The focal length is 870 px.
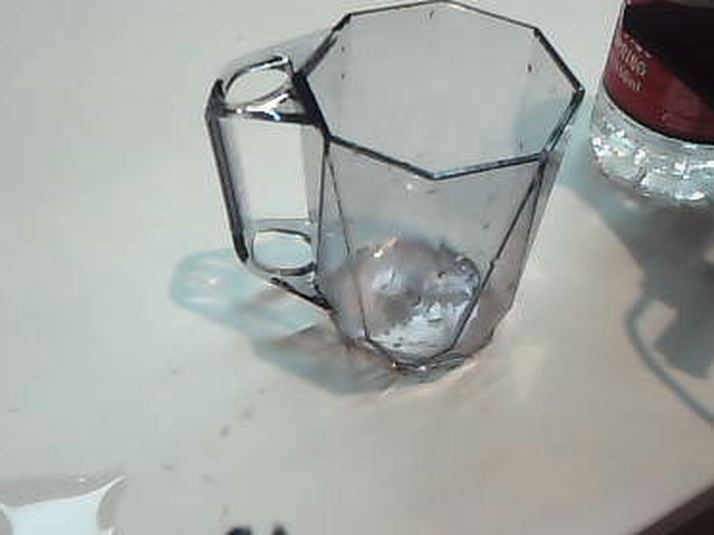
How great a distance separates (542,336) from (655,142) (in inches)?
3.59

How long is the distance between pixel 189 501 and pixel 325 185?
10.5 centimetres

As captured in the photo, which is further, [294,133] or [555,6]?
[555,6]

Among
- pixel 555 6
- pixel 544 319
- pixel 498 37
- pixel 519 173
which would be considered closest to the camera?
pixel 519 173

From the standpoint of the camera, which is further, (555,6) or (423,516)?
(555,6)

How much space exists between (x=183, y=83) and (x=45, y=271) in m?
0.119

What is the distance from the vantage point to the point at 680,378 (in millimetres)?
305

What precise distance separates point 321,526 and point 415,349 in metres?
0.066

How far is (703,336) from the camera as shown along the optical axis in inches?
12.43

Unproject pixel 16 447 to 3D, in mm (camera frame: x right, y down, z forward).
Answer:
(-108, 57, 280)

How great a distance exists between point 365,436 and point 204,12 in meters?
0.250

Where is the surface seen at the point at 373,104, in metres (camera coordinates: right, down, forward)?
(0.005, -0.053, 0.278)

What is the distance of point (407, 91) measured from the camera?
281 mm

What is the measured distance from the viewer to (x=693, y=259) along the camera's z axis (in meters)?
0.339

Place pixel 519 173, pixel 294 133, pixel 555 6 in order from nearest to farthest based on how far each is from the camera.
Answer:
1. pixel 519 173
2. pixel 294 133
3. pixel 555 6

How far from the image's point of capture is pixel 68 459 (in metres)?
0.278

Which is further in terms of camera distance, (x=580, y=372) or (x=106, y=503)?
(x=580, y=372)

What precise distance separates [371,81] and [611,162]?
5.22 inches

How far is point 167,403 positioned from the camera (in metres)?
0.291

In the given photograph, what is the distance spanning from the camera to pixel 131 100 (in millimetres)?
390

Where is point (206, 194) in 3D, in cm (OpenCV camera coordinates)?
(-6.2, -3.0, 35.4)

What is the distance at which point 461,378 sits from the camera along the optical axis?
301 millimetres

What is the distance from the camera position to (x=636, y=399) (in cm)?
29.8
